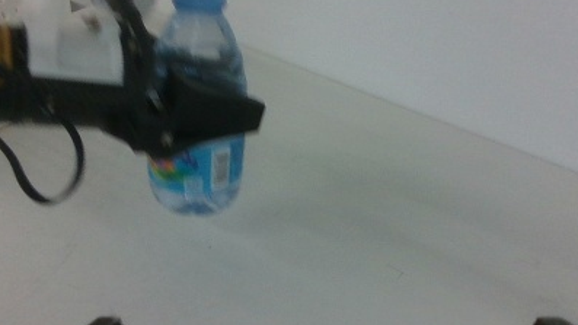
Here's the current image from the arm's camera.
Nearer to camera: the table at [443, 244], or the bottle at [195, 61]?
Going with the bottle.
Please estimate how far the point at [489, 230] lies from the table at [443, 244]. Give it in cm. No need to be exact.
Somewhere around 4 cm.
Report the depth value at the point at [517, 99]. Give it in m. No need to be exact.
Depth: 0.61 m.
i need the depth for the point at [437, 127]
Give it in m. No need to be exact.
Roughly 0.65 m.
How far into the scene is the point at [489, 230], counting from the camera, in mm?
It's roughly 533 mm from the lens.
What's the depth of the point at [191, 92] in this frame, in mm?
Approximately 374 mm.
